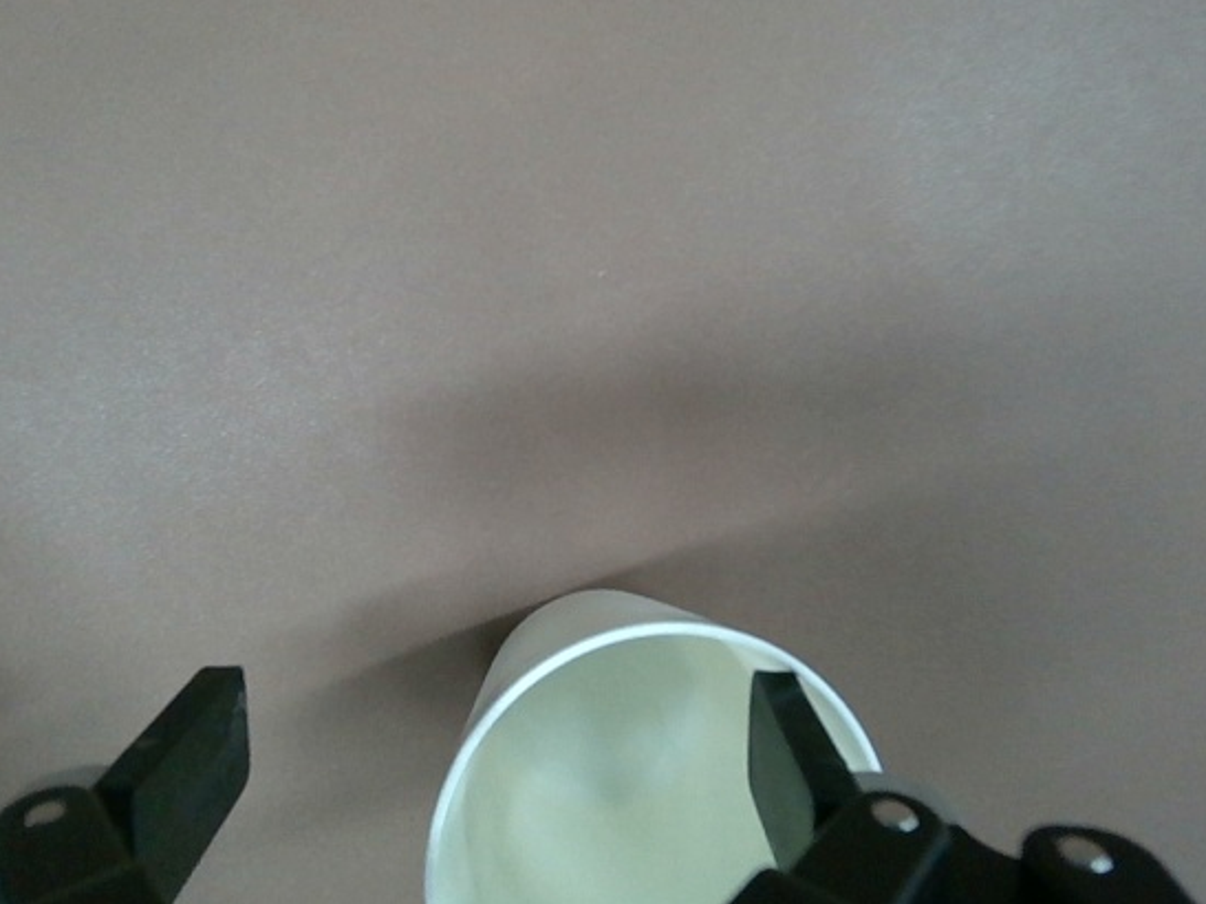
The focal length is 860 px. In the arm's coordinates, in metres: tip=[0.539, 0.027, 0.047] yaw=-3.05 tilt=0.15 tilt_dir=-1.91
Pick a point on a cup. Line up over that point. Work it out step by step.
Cup: pixel (596, 792)
Going straight down, the gripper lands at: (497, 716)
Gap right in the picture ≈ 0.024 m
Gap up in the picture ≈ -0.035 m
Picture right, in the arm's axes = (cos(yaw), sin(yaw)) = (cos(-3.05), sin(-3.05)) = (-0.996, -0.091)
Picture up, in the arm's axes = (-sin(yaw), cos(yaw)) = (0.091, -0.996)
Move = gap right × picture right + gap up × picture up = 0.024 × (-0.996, -0.091) + (-0.035) × (0.091, -0.996) = (-0.027, 0.033) m
New position = tip + move = (0.539, 0.027) + (-0.027, 0.033) = (0.512, 0.060) m
Length of the move = √((-0.027)² + 0.033²) = 0.043 m
Already lined up (within 0.02 m)? 0.043 ≥ 0.02, so no
